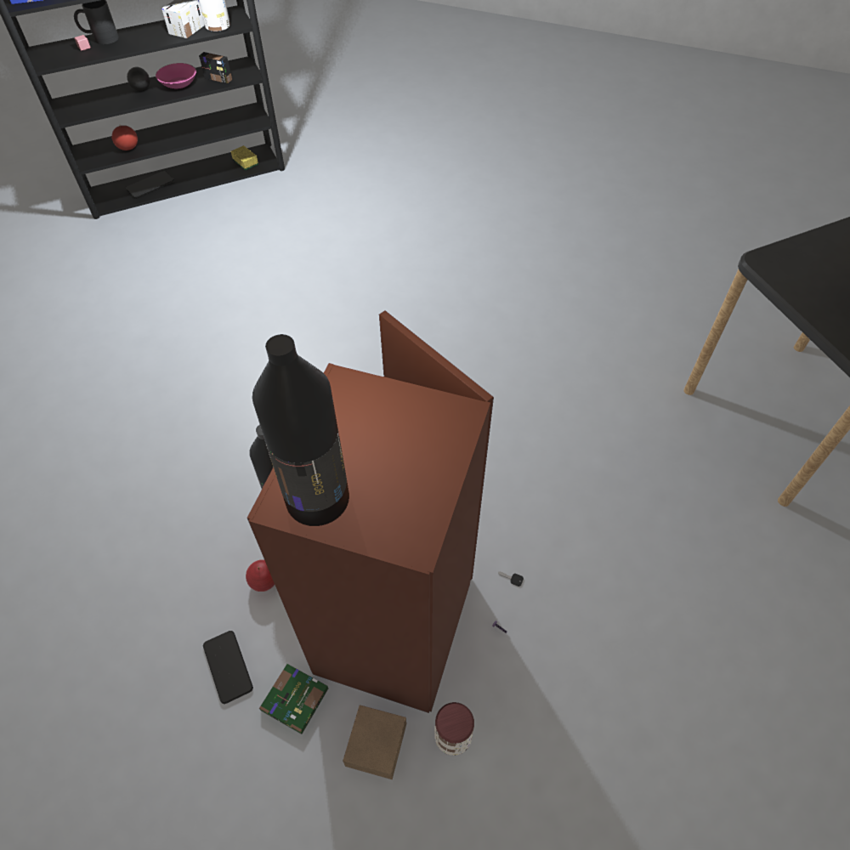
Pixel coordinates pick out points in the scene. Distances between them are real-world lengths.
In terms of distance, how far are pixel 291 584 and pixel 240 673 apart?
50.7cm

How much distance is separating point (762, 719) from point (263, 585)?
1.075 m

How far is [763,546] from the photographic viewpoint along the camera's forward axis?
5.520ft

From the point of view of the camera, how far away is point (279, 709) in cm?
145.1

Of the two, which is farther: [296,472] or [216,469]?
[216,469]

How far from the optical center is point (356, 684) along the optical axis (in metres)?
1.466

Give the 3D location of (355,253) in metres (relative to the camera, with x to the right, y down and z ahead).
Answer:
(-0.221, -0.547, 2.298)

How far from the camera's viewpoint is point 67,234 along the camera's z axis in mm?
2361

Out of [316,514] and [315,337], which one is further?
[315,337]

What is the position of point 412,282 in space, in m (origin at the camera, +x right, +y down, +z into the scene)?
(-0.038, -0.439, 2.217)

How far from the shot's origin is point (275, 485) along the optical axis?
1.006 m

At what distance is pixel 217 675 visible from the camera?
1.504m

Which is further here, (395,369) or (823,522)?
(823,522)

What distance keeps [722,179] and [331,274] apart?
1.414m

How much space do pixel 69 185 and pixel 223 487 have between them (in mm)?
1439

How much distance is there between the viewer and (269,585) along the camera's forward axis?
1587mm

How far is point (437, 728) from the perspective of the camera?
1345 mm
